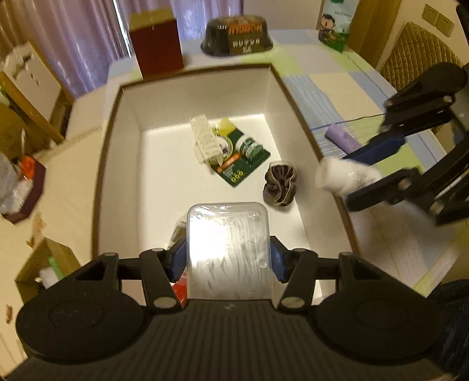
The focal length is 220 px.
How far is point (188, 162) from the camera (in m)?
0.349
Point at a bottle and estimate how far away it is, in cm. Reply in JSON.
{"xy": [343, 175], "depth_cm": 12.7}
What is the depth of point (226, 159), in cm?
35.0
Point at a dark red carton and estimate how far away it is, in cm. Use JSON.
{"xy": [156, 46], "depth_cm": 39.9}
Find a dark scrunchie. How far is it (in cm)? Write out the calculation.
Location: (279, 183)
Endpoints: (277, 207), (283, 162)
Size in the image = √((283 − 277)² + (207 − 162)²) = 45 px
Real size ≈ 6.0 cm
Distance from the camera = focal length × real size ÷ size in the image = 220 × 6.0 ÷ 45 = 29.3 cm
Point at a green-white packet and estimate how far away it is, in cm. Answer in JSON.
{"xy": [335, 26], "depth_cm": 48.1}
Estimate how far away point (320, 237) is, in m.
0.245
